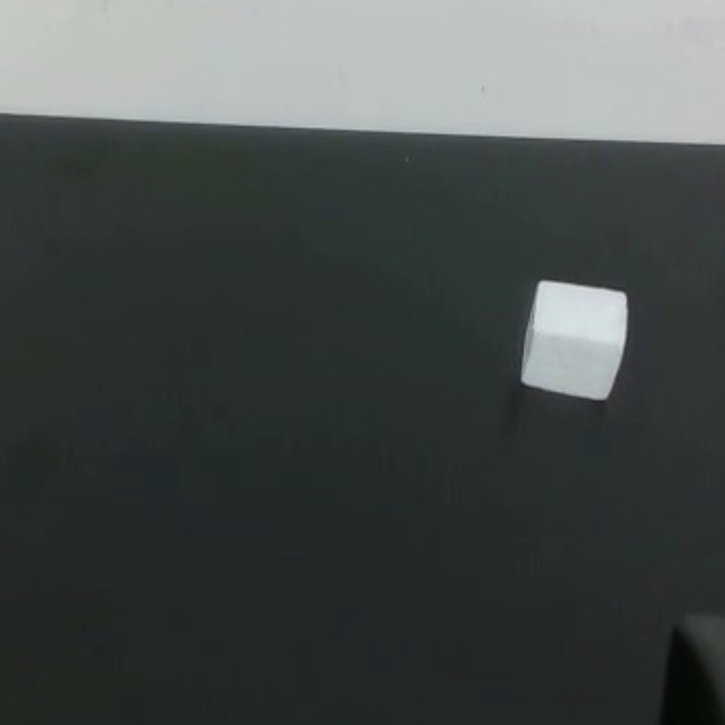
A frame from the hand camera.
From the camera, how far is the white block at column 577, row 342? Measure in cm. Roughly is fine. Around 46 cm
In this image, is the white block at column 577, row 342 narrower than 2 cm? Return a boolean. False
